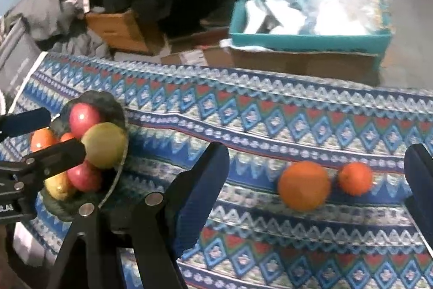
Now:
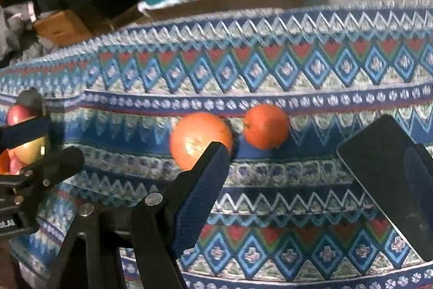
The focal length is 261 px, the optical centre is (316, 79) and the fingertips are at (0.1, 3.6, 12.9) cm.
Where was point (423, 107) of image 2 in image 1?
out of view
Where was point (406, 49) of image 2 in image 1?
out of view
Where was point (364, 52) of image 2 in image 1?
[427, 130]
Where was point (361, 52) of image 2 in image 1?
[424, 130]
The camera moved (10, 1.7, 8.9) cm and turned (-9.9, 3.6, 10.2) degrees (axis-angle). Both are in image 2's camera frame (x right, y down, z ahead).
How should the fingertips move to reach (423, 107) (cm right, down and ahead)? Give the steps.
In image 1: out of view, so can't triangulate
Estimated depth ≈ 28.6 cm
Right of the camera ≈ 12.6 cm
Down from the camera ≈ 3.4 cm
Offset = (right, down, depth) - fingertips = (12.6, 3.4, 28.6) - (0.1, 3.6, 12.9) = (12.5, -0.2, 15.7) cm
Would closing now pinch that exact spot? no
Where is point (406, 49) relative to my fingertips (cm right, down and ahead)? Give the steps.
In image 1: out of view, so can't triangulate
Estimated depth ≈ 31.7 cm
Right of the camera ≈ 11.4 cm
Down from the camera ≈ -3.8 cm
Offset = (right, down, depth) - fingertips = (11.4, -3.8, 31.7) - (0.1, 3.6, 12.9) = (11.3, -7.4, 18.8) cm
Would closing now pinch that exact spot? no
